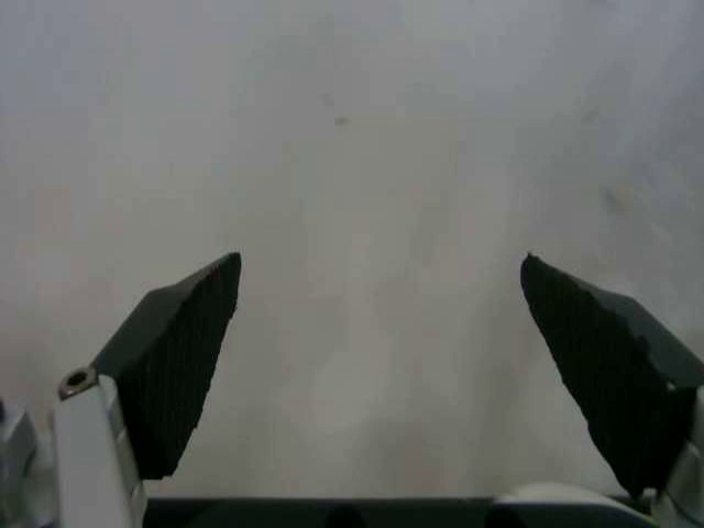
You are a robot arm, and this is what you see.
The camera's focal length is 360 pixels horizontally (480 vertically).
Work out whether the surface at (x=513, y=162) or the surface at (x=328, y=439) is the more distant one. the surface at (x=328, y=439)
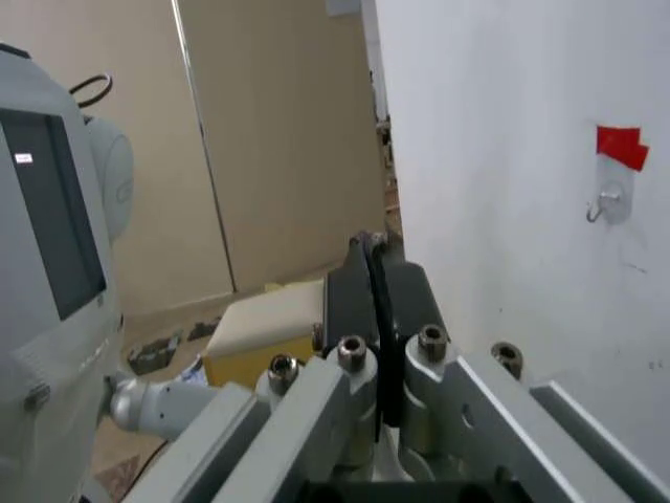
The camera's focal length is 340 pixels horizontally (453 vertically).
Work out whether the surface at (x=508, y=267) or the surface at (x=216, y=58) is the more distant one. the surface at (x=216, y=58)
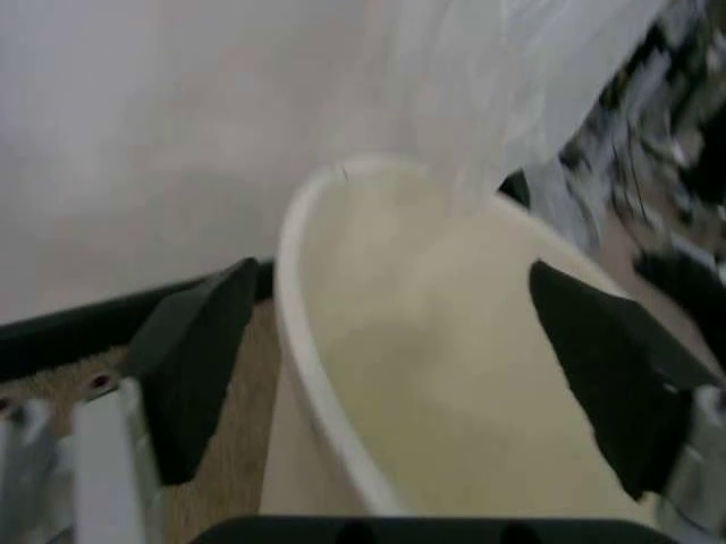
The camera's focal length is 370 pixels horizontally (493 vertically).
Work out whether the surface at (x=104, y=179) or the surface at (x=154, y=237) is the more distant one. the surface at (x=154, y=237)
